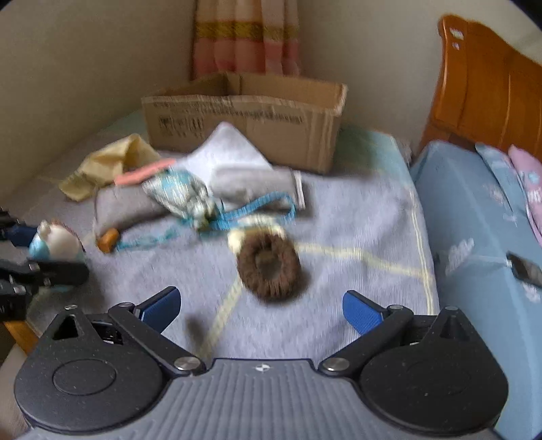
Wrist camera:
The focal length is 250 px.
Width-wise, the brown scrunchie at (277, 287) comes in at 0.041m.
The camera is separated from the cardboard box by 0.239m.
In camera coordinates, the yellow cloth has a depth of 0.242m.
